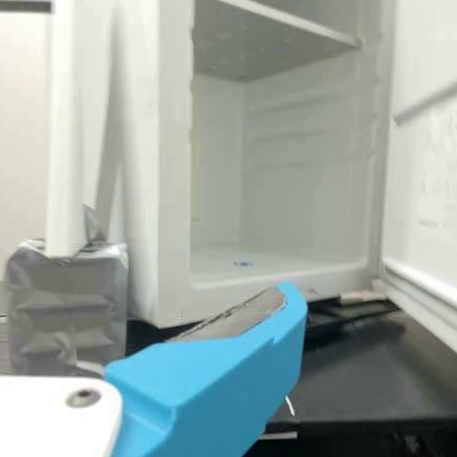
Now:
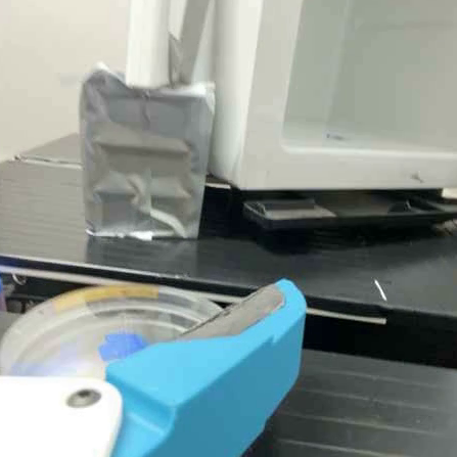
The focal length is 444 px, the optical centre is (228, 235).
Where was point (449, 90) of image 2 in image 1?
[328, 213]
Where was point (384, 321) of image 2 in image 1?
[296, 435]
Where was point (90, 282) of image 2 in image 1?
hidden
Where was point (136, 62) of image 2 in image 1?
[55, 237]
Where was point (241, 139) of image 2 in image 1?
[155, 285]
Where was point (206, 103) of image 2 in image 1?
[120, 262]
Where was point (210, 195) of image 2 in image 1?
[133, 328]
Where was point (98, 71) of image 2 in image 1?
[21, 248]
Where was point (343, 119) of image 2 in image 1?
[251, 239]
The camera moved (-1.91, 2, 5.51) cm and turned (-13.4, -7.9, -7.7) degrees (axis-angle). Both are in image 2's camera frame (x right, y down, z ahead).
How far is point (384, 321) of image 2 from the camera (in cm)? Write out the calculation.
Match in image 1: (296, 435)
Lens distortion: small
Without the rotation = (296, 435) rotated by (13.4, 7.9, 7.7) degrees = (333, 334)
Disparity in x = 333 - 384 = -51 px
Pixels from centre = 333 - 228 = 105 px
Depth = (focal length * move right - pixels from centre * move ahead) / disparity = (444 * (-1.91) - 105 * 5.51) / (-51) = (-848.04 - 578.55) / (-51) = -1426.59 / (-51) = 28.0 cm
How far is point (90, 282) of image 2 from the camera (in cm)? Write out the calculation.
Match in image 1: hidden, so can't triangulate
Depth by eye ~ 30.0 cm
